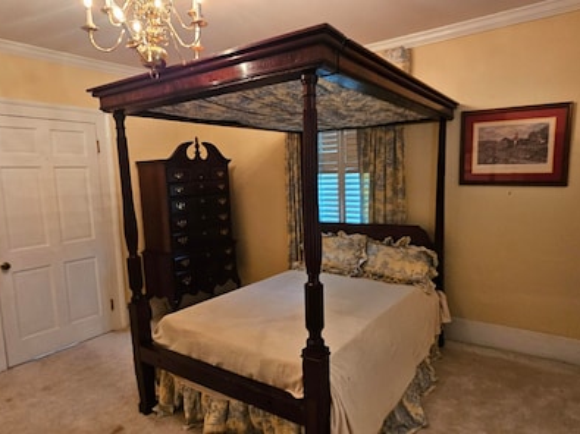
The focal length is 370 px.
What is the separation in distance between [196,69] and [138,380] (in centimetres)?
196

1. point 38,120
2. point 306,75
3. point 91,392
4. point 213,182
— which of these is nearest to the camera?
point 306,75

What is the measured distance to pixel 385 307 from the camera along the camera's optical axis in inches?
94.6

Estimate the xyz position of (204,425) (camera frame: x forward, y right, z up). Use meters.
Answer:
(2.12, -0.47, -1.17)

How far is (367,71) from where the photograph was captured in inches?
68.5

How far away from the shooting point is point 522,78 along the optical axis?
2.72 metres

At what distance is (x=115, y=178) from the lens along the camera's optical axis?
379 cm

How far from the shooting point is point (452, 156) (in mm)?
3073

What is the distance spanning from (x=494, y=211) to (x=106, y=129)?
3611mm

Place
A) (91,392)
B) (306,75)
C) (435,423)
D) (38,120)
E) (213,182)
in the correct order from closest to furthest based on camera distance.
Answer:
(306,75) → (435,423) → (91,392) → (38,120) → (213,182)

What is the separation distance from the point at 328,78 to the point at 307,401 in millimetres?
1443

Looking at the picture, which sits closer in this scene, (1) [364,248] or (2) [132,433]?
(2) [132,433]

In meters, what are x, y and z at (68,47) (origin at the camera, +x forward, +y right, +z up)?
(3.21, -1.85, 1.42)

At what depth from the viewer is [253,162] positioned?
13.9 ft

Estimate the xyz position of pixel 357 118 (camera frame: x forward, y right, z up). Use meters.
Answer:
(2.90, 0.54, 0.78)

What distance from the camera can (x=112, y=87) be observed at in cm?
219

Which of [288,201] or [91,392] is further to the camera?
[288,201]

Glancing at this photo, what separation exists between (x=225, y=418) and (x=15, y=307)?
88.9 inches

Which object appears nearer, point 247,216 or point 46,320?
point 46,320

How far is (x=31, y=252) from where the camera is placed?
329 centimetres

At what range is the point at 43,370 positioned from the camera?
10.2ft

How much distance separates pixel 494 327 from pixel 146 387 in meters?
2.71

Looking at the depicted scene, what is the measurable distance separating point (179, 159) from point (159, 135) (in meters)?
0.65
